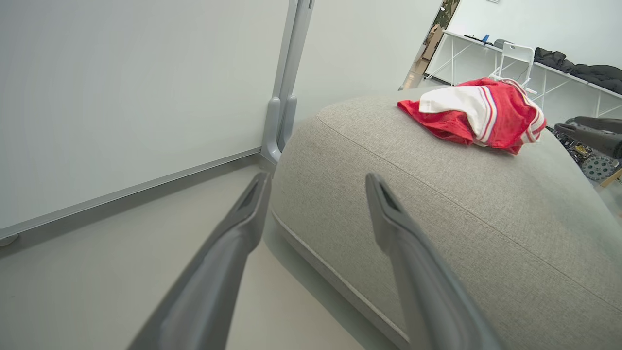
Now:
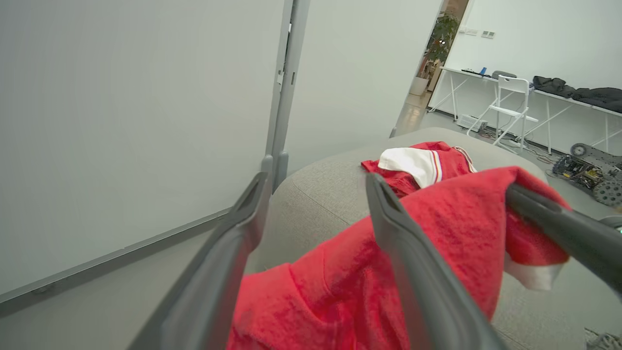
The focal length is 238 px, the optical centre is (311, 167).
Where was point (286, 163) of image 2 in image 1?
[294, 108]
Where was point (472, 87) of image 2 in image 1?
[472, 55]
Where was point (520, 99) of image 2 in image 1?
[520, 70]
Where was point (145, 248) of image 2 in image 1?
[131, 200]
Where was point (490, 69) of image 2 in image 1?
[493, 37]
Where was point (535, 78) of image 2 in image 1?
[537, 49]
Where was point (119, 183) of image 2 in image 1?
[95, 111]
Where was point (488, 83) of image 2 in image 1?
[489, 52]
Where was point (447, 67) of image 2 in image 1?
[449, 31]
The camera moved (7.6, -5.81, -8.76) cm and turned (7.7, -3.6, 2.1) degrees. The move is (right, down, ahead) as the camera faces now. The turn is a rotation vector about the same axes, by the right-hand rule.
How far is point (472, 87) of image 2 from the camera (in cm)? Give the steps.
Match in image 1: (472, 55)
Lens distortion: small
Corrected for the turn = (472, 55) rotated by (-7.7, 3.6, -2.1) degrees = (481, 82)
Parallax in x = 481 - 472 = 9 px, too small to triangulate
Depth ~ 336.1 cm
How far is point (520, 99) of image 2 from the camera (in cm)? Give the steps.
Match in image 1: (520, 70)
Lens distortion: too large to triangulate
Depth ~ 282.3 cm
